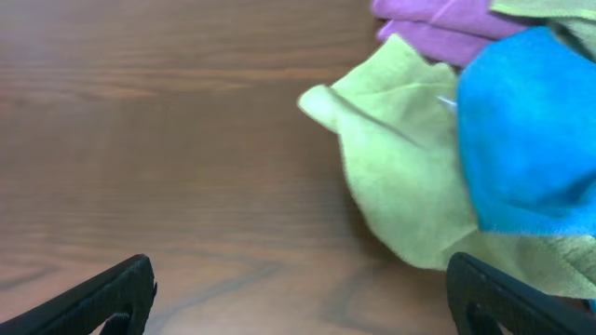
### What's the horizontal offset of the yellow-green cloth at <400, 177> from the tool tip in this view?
2.7 inches to the right

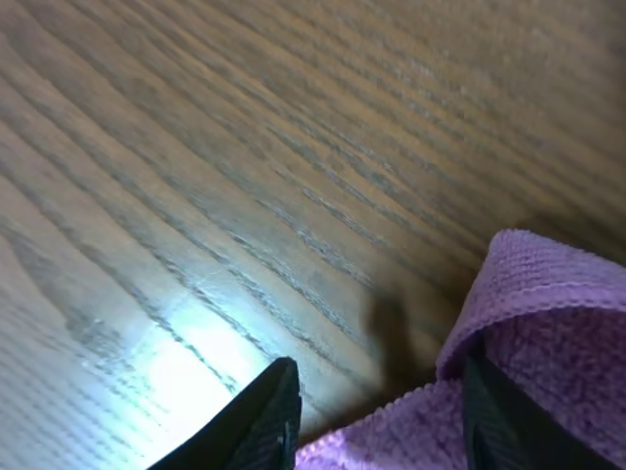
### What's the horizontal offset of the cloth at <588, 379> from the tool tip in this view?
2.2 inches to the right

